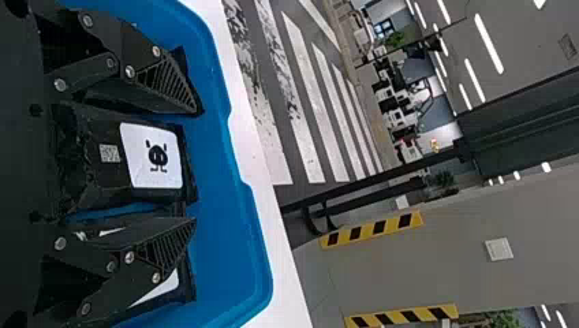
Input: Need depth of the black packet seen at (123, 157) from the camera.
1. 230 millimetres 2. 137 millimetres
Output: 1
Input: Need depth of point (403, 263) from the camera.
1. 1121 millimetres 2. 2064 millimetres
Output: 2
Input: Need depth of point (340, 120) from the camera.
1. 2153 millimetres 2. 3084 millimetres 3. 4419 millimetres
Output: 3
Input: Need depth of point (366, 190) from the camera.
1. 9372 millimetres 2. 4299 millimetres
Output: 2
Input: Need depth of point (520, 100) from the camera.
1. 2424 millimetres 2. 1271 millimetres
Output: 2
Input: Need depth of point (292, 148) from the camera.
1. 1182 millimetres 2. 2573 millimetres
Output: 2
